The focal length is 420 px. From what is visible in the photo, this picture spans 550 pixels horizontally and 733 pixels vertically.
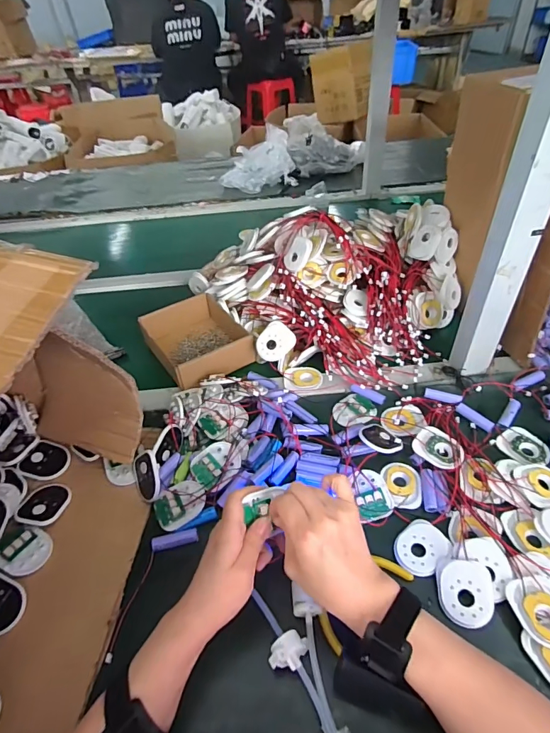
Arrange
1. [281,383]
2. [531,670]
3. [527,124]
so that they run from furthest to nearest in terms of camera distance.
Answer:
[281,383]
[527,124]
[531,670]

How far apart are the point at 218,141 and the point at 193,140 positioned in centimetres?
14.1

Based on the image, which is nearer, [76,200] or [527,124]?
[527,124]

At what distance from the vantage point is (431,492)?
484 millimetres

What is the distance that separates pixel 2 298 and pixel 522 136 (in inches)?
19.91

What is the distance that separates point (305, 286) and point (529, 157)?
1.087 feet

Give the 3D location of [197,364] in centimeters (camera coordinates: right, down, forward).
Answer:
(-11.4, -0.4, 61.8)

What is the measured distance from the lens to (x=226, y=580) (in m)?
0.35

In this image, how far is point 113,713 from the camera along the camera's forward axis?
0.31m

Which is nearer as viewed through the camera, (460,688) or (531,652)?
(460,688)

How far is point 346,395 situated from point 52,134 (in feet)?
6.74

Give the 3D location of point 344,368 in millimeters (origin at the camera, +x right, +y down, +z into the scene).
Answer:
(101, 4, 613)

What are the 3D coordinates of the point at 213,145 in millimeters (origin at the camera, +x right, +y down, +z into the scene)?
(-341, -1228, 2335)

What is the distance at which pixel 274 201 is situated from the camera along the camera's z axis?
1.13 m

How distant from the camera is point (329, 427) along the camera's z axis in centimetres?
55.1

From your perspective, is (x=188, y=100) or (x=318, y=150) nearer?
(x=318, y=150)

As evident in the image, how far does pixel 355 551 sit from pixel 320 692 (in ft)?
0.40

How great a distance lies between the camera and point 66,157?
1897mm

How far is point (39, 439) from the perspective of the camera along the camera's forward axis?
1.769ft

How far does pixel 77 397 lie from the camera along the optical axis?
0.52m

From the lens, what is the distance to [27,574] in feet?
1.43

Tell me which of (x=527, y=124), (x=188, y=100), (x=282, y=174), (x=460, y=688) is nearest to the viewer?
(x=460, y=688)

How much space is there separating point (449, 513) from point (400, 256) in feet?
1.34
